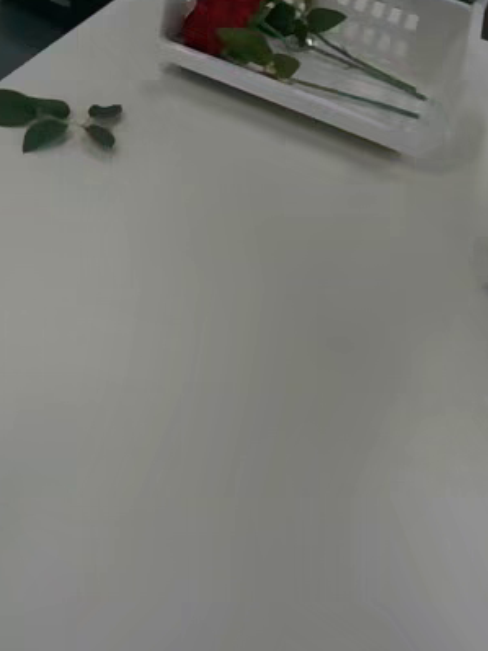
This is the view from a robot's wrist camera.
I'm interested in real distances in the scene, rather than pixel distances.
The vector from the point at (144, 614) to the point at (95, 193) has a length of 36.7 cm.
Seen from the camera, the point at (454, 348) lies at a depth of 55.8 cm.
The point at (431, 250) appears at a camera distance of 64.0 cm.
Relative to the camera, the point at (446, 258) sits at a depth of 63.7 cm.
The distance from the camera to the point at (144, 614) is 37.0 cm.
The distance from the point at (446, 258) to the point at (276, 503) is 33.2 cm.
